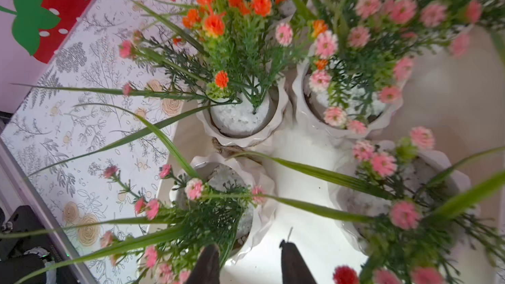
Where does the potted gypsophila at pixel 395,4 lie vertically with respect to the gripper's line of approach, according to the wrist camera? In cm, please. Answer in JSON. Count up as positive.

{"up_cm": 8.9}

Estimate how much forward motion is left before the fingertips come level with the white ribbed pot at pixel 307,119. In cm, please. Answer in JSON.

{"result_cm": 11.4}

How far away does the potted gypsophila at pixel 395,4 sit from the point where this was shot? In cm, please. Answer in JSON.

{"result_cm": 11.1}

